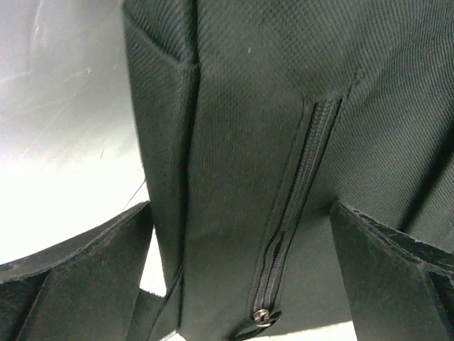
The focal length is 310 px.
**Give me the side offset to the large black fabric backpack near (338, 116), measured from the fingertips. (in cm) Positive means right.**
+4.0

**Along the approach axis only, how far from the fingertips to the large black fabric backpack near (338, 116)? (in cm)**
1.7

